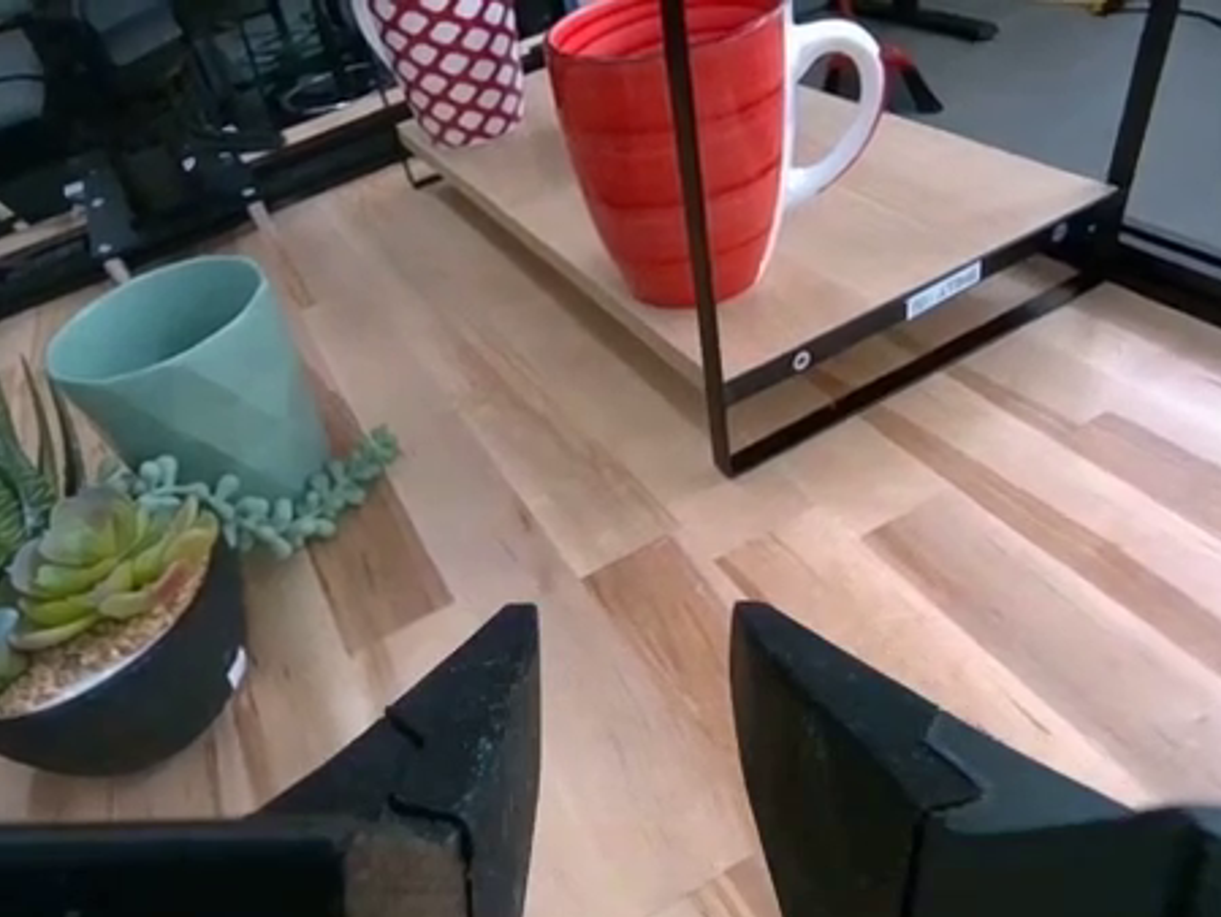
Q: Which vertical direction in the frame gets the pale teal mug at [177, 370] over to the red mug at [750, 50]?
A: up
Q: Does the pale teal mug at [177, 370] measure under 4.1 cm across?
A: no
Q: right or left: where does the red mug at [750, 50] have to go to get to the pale teal mug at [177, 370]?
A: left
